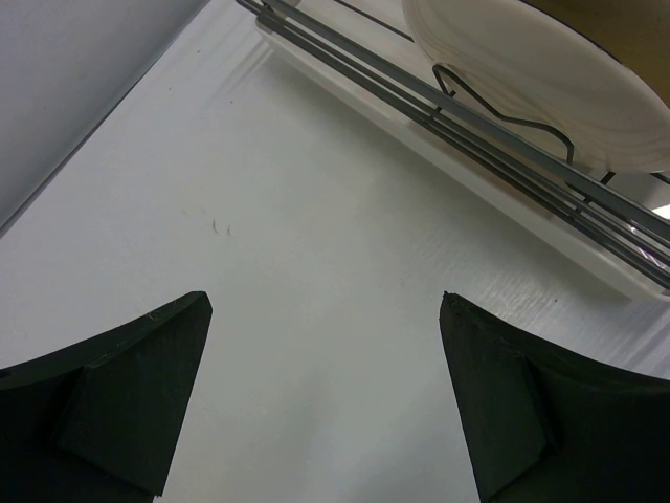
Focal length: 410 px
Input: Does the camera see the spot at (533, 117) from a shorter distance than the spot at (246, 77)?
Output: yes
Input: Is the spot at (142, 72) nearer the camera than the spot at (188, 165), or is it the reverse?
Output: the spot at (188, 165)
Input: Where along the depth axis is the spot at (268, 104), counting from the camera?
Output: 39.0 centimetres
